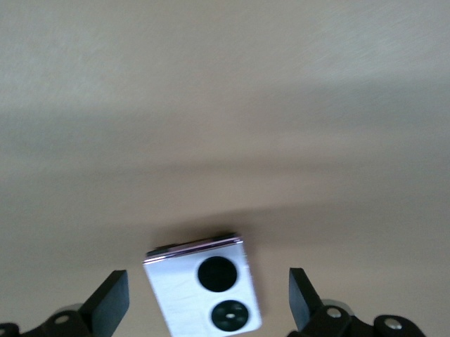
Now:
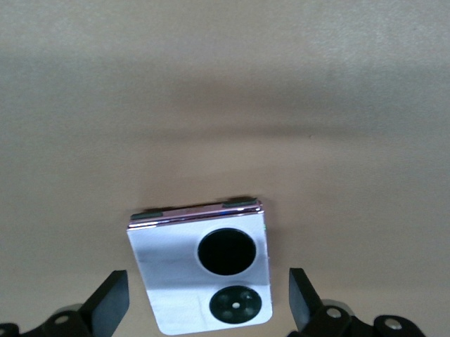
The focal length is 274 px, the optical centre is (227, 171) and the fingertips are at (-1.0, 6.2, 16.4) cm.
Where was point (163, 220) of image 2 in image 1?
[170, 254]
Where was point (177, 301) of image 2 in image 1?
[185, 316]
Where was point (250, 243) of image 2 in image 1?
[235, 266]
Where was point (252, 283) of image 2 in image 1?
[240, 297]
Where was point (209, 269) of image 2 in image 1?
[206, 288]
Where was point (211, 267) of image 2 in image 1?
[208, 287]
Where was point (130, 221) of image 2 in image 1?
[146, 257]
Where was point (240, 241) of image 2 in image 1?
[227, 265]
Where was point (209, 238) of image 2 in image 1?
[204, 264]
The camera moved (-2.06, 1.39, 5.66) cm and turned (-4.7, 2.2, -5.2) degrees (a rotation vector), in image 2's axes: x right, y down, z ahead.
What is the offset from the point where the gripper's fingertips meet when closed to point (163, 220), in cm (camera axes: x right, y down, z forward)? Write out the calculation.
In image 1: (170, 254)
Lens distortion: small
Without the rotation = (170, 254) rotated by (4.7, -2.2, 5.2) degrees = (154, 225)
Shift in x = 154 − 163 = -9 px, too small to triangulate
Estimated depth ≈ 14.7 cm
Right of the camera = (x − centre x) × depth ÷ focal length = (163 − 227) × 14.7 ÷ 274 = -3.4 cm
Down from the camera = (y − centre y) × depth ÷ focal length = (220 − 171) × 14.7 ÷ 274 = 2.6 cm
From the fingertips = (right, down, depth) − fingertips = (-3.4, 2.6, 14.7) − (-1.0, 6.2, 16.4) = (-2.4, -3.6, -1.7) cm
Between the fingers? no
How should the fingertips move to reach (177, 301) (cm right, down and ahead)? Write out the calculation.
In image 1: (185, 316)
Lens distortion: small
Without the rotation = (185, 316) rotated by (4.7, -2.2, 5.2) degrees = (164, 285)
Shift in y = 285 − 301 = -16 px
Pixels from centre = 285 − 171 = 114 px
Depth = (focal length × move down − pixels from centre × move ahead) ÷ shift = (274 × 1.39 − 114 × 5.66) ÷ (-16) = (380.86 − 645.24) ÷ (-16) = -264.38 ÷ (-16) = 16.5 cm
Right of the camera = (x − centre x) × depth ÷ focal length = (177 − 227) × 16.5 ÷ 274 = -3.0 cm
Down from the camera = (y − centre y) × depth ÷ focal length = (301 − 171) × 16.5 ÷ 274 = 7.8 cm
From the fingertips = (right, down, depth) − fingertips = (-3.0, 7.8, 16.5) − (-1.0, 6.2, 16.4) = (-2.0, 1.6, 0.1) cm
Between the fingers? maybe
